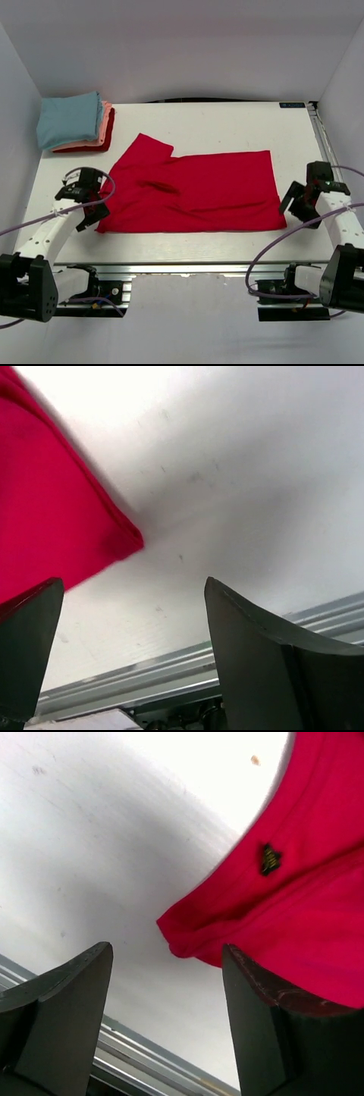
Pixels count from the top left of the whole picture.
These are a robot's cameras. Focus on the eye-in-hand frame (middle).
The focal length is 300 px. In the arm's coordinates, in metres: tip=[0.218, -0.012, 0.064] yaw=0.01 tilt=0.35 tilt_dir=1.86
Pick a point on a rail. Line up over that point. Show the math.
Rail: pixel (206, 669)
Where the gripper would land: (145, 535)
Error right in the image ≈ 0.057 m
Error up in the image ≈ -0.137 m
Image right, in the arm's axes = (cos(yaw), sin(yaw)) = (cos(0.01), sin(0.01)) = (1.000, 0.010)
Image up, in the arm's axes = (-sin(yaw), cos(yaw)) = (-0.010, 1.000)
Move = error right * image right + error up * image up = 0.057 * (1.000, 0.010) + (-0.137) * (-0.010, 1.000) = (0.058, -0.136) m
New position = tip + move = (0.218, -0.012) + (0.058, -0.136) = (0.276, -0.148) m
Length of the move = sqrt(0.058^2 + (-0.136)^2) = 0.148 m
Lined up before moving (within 0.02 m)? 0.148 >= 0.02, so no
